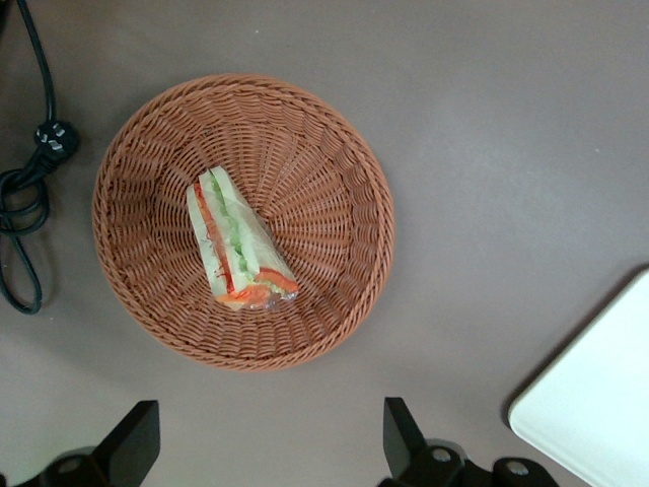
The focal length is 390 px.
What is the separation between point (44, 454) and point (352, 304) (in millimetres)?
466

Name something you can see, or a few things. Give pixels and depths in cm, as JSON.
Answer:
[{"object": "basket", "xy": [346, 152], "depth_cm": 36.9}, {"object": "sandwich", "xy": [238, 244], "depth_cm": 33.1}]

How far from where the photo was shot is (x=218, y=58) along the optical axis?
39.1cm

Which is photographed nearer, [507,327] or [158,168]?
[158,168]

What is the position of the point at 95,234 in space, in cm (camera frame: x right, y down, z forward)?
(-22.5, -1.3, 38.0)

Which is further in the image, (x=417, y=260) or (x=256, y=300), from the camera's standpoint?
(x=417, y=260)

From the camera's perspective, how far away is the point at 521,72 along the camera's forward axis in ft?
1.278

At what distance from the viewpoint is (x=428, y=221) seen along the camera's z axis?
16.90 inches

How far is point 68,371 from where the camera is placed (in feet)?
1.591

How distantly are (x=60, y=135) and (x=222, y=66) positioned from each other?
6.94 inches

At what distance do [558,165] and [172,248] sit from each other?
0.420 meters

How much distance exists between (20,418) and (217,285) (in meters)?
0.406

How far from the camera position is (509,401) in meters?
0.484

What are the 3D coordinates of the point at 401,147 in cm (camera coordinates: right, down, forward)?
(7.7, -10.5, 41.0)

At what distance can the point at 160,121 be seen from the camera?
0.365 m

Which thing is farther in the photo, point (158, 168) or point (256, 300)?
point (158, 168)

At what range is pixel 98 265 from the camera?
449 mm

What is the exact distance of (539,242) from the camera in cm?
43.3
